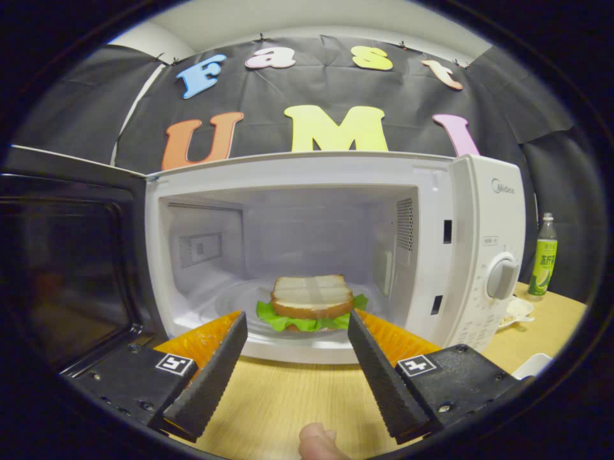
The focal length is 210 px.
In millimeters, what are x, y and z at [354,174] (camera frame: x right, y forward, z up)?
(41, 165, 54)

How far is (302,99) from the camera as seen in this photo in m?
0.589

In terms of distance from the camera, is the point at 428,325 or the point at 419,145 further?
the point at 419,145

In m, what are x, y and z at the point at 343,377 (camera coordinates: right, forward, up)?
(0.046, 0.176, -0.193)

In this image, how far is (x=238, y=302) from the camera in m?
0.290

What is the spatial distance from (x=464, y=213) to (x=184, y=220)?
0.316 m

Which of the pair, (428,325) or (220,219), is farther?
(220,219)

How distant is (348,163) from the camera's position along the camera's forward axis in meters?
0.164

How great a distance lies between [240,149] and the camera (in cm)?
58.5

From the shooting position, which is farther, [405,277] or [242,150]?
[242,150]

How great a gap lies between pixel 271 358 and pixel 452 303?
209 mm

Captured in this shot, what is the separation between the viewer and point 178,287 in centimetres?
21.3

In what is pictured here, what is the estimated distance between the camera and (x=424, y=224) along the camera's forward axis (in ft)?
0.527

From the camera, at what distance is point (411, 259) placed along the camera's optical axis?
0.600 feet

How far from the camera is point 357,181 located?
0.542 feet

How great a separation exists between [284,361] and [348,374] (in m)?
0.080

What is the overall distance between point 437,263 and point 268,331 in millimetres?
205

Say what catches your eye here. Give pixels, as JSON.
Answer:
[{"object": "microwave", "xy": [476, 211]}, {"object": "table", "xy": [279, 397]}]
